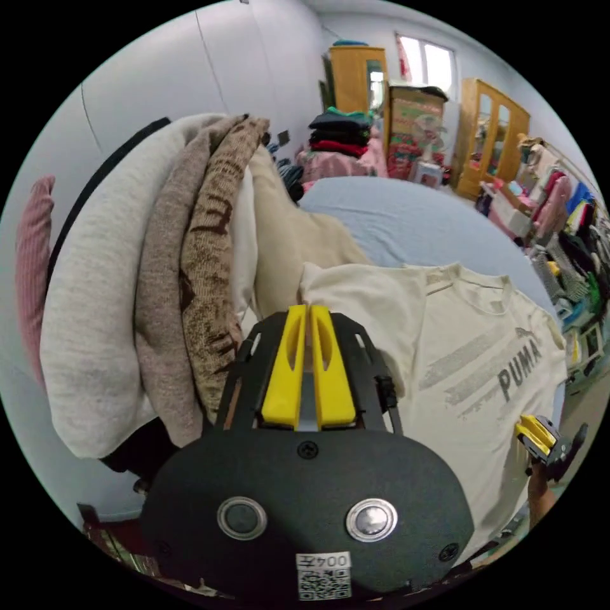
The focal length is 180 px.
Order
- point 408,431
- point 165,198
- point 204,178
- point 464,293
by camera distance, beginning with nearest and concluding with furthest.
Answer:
point 165,198 < point 204,178 < point 408,431 < point 464,293

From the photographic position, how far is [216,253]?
0.134 metres

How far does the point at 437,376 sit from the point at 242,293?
1.206 ft

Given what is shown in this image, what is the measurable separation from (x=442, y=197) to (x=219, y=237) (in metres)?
0.892

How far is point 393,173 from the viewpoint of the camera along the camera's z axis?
2.186 metres

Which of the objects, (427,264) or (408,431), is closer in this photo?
(408,431)

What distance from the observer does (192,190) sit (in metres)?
0.120

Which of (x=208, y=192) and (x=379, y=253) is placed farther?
(x=379, y=253)

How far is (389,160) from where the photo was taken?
2049 mm

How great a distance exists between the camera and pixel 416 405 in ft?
0.861

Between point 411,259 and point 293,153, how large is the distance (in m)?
1.459

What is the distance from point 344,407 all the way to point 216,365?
11.9cm

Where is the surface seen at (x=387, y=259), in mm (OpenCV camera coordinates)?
(209, -133, 429)

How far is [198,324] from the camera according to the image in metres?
0.130

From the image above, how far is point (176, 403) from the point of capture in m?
0.122

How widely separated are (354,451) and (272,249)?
22.9 centimetres

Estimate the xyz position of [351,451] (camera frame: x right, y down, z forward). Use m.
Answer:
(0.014, 0.044, 0.045)

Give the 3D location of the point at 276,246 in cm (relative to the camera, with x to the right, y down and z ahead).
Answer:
(-4.0, -8.6, 22.8)

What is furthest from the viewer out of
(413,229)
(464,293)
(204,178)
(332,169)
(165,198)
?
(332,169)

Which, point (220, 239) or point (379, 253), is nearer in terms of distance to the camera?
point (220, 239)

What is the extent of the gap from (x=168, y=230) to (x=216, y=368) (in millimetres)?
121

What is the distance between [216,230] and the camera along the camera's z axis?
0.131 meters

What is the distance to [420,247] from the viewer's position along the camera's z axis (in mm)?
435
